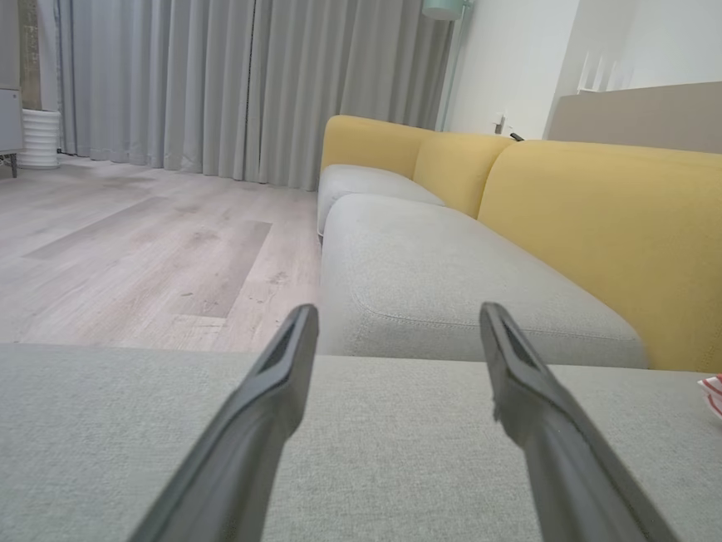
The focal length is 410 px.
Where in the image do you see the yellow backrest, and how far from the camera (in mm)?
[679, 242], 704 mm

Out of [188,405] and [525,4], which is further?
[525,4]

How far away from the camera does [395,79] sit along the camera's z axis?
345.2 centimetres

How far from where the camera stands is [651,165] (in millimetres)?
833

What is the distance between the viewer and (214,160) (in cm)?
350.6

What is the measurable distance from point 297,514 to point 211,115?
3.657 metres

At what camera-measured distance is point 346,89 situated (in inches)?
135.43

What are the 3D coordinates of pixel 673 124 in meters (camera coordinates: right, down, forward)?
(0.910, -0.431, 1.103)

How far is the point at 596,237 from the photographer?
3.052 ft

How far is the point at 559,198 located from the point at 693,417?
0.850m

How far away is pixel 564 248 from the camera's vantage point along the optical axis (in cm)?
104.3

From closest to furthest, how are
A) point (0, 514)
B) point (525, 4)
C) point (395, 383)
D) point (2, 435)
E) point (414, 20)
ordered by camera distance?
point (0, 514) → point (2, 435) → point (395, 383) → point (525, 4) → point (414, 20)

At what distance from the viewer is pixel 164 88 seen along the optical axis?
10.865ft

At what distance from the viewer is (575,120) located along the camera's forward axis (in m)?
1.584

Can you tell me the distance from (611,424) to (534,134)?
5.943 feet

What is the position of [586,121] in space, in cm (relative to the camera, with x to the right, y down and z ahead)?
(87.3, -57.9, 150.7)

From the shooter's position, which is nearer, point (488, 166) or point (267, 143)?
point (488, 166)

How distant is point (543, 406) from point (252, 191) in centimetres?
327.8
